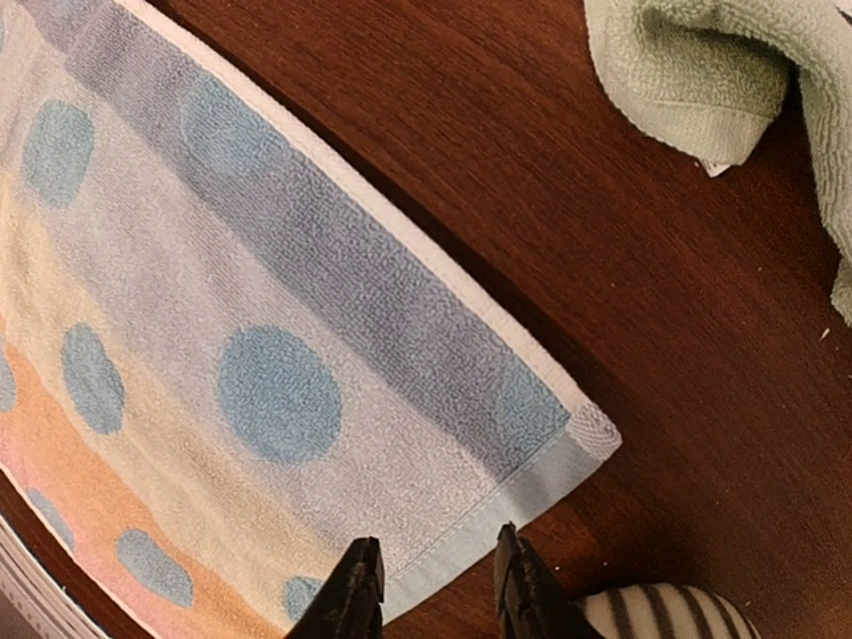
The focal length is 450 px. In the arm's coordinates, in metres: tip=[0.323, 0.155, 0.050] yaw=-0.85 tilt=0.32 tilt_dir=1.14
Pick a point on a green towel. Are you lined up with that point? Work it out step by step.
Green towel: pixel (694, 69)
Where the gripper would land: (456, 481)
Error right in the image: about 0.058 m
Error up in the image: about 0.110 m
Image right, in the arm's axes = (cos(yaw), sin(yaw)) = (cos(-0.85), sin(-0.85)) = (0.660, -0.751)
Image up, in the arm's axes = (-sin(yaw), cos(yaw)) = (0.751, 0.660)
Move = error right * image right + error up * image up = 0.058 * (0.660, -0.751) + 0.110 * (0.751, 0.660) = (0.121, 0.029) m
Target = tip + move = (0.323, 0.155) + (0.121, 0.029) = (0.444, 0.184) m
Distance to move = sqrt(0.121^2 + 0.029^2) = 0.124 m
Lined up (within 0.02 m)? 0.124 >= 0.02, so no
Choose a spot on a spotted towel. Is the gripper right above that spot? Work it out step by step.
Spotted towel: pixel (256, 378)
Where the gripper would land: (456, 481)
Error right in the image: about -0.063 m
Error up in the image: about 0.030 m
Image right, in the arm's axes = (cos(yaw), sin(yaw)) = (cos(-0.85), sin(-0.85)) = (0.660, -0.751)
Image up, in the arm's axes = (-sin(yaw), cos(yaw)) = (0.751, 0.660)
Move = error right * image right + error up * image up = -0.063 * (0.660, -0.751) + 0.030 * (0.751, 0.660) = (-0.019, 0.067) m
Target = tip + move = (0.323, 0.155) + (-0.019, 0.067) = (0.304, 0.222) m
Distance to move = sqrt((-0.019)^2 + 0.067^2) = 0.070 m
Lined up (within 0.02 m)? 0.070 >= 0.02, so no
